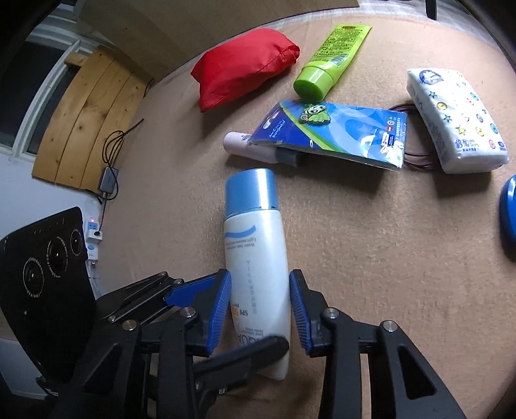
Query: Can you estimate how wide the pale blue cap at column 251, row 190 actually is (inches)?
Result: 1.4 inches.
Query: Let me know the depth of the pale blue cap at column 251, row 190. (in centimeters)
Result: 12.5 centimeters.
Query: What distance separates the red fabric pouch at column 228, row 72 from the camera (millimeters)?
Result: 154 millimeters.
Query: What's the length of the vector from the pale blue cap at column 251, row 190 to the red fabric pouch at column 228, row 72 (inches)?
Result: 5.3 inches.
